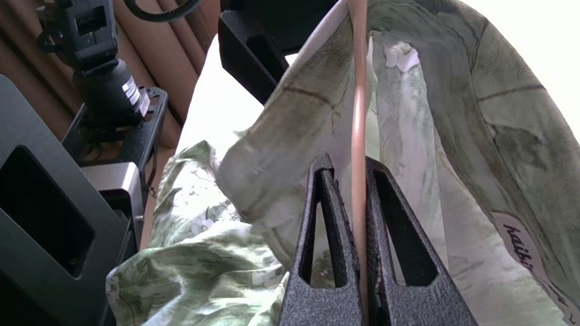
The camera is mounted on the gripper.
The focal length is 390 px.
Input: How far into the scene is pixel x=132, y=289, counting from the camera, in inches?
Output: About 15.9 in from the camera.
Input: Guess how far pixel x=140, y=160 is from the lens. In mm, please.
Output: The depth is 607 mm.
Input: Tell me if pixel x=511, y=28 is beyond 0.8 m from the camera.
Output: No.
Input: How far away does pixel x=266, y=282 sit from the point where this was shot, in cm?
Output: Roughly 36.4 cm.
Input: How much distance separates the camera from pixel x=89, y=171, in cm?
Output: Roughly 58.6 cm.
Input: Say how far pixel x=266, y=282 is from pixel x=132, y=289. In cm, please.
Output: Close to 14.7 cm.
